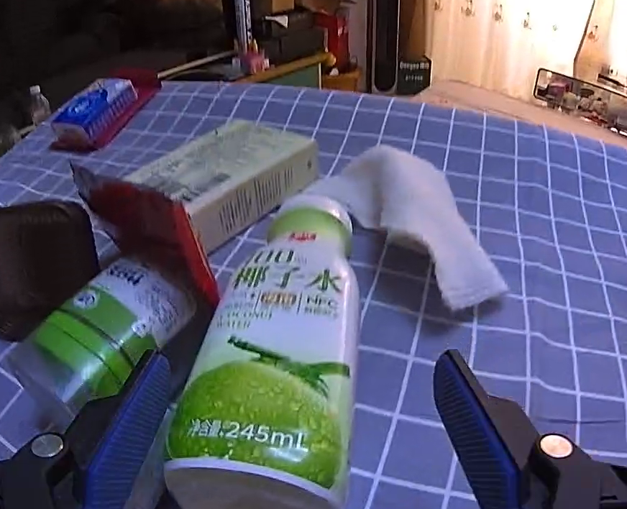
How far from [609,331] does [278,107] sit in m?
0.308

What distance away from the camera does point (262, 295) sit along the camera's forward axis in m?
0.143

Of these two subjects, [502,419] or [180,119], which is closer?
[502,419]

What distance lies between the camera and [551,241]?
246 millimetres

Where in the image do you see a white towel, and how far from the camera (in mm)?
[420,214], 222 mm

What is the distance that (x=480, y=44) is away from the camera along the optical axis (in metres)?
2.303

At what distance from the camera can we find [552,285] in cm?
21.8

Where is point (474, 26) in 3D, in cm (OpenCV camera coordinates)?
(97.2, -135.2, 227.2)

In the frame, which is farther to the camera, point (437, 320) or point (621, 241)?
point (621, 241)

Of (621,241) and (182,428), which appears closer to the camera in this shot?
(182,428)

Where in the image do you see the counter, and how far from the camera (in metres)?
(556, 235), 0.251 metres

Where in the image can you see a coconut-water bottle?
(269, 385)

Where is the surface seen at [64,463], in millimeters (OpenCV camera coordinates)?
(-46, 39, 66)

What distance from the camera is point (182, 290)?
0.546ft

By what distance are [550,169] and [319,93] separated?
8.16 inches

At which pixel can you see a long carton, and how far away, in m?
(225, 185), 0.241 m

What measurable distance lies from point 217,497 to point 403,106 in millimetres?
328

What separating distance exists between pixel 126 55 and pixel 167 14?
257 mm

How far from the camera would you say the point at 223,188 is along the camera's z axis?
0.779ft

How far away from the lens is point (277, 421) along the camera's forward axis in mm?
105

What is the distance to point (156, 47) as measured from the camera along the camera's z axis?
1.582m
